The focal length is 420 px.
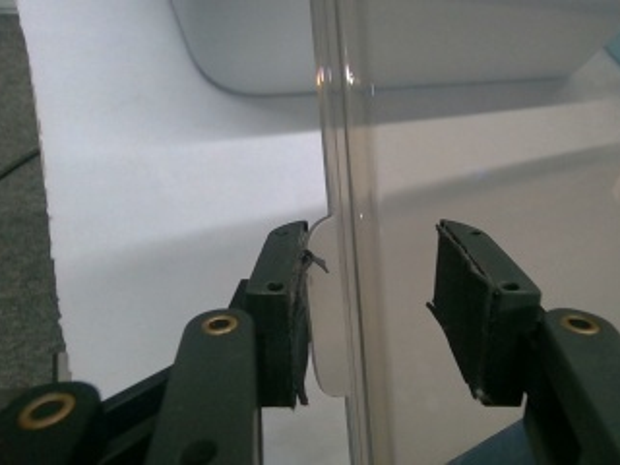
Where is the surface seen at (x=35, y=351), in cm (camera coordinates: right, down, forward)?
(-44.5, 19.4, 70.5)

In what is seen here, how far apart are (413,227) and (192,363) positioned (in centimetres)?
15.3

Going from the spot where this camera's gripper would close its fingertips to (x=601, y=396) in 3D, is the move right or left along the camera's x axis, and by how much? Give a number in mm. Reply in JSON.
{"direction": "right", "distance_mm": 22}

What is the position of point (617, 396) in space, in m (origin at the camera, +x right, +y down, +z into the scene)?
(0.039, 0.021, 0.051)

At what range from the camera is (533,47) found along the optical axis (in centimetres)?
25.7

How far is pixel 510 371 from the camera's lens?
7.4 centimetres

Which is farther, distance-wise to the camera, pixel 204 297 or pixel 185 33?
pixel 185 33

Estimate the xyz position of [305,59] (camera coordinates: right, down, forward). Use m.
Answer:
(-0.002, -0.083, 0.201)

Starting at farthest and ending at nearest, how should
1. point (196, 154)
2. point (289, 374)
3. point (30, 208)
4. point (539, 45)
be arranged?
point (30, 208) → point (539, 45) → point (196, 154) → point (289, 374)

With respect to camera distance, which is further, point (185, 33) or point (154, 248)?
point (185, 33)

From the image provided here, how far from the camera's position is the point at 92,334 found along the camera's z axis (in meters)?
0.140

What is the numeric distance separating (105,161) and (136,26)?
9.3 cm

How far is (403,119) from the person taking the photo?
0.234 meters

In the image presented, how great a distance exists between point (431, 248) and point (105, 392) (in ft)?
0.460

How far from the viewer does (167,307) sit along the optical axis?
0.495ft

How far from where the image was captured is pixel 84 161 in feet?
0.570

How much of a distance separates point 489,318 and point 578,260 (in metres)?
0.182

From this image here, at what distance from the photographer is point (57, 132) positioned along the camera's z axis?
0.178 meters

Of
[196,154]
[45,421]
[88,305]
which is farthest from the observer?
[196,154]

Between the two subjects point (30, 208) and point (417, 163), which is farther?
point (30, 208)

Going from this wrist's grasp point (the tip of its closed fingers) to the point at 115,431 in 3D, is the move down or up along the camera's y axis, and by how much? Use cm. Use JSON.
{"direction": "down", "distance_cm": 2.2}

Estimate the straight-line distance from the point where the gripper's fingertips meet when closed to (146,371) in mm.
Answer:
82

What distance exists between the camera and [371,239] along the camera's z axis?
0.610 ft

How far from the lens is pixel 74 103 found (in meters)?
0.188

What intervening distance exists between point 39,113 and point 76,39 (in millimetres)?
51

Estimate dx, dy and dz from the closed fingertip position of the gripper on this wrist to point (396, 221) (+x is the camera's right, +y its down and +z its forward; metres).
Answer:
(0.025, -0.012, 0.084)

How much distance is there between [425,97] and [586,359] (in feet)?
0.707
